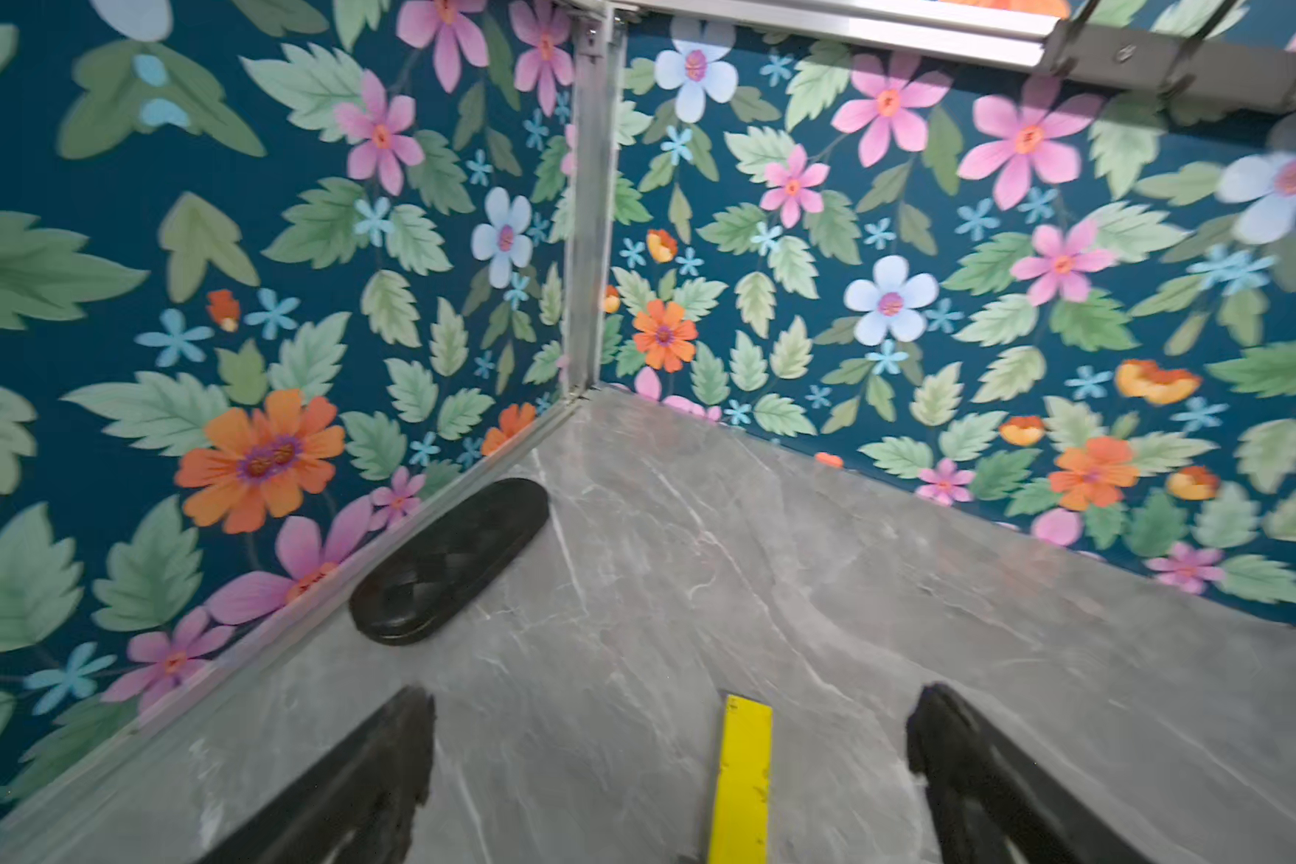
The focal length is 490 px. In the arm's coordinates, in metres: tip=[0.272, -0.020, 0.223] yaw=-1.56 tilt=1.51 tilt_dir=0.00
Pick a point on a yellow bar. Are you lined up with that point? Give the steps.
Yellow bar: pixel (739, 780)
Where the gripper would land if lowered straight down: below the image
Gap right in the image ≈ 0.069 m
Gap up in the image ≈ 0.089 m
Image right, in the arm's axes = (cos(yaw), sin(yaw)) = (cos(-1.56), sin(-1.56)) = (0.011, -1.000)
Image up, in the arm's axes = (-sin(yaw), cos(yaw)) = (1.000, 0.011)
Move = gap right · image right + gap up · image up = 0.069 · (0.011, -1.000) + 0.089 · (1.000, 0.011) = (0.090, -0.068) m
Target = tip + move = (0.272, -0.020) + (0.090, -0.068) = (0.362, -0.088) m
Length of the move = √(0.090² + (-0.068)²) = 0.113 m
Lined up (within 0.02 m)? 0.113 ≥ 0.02, so no
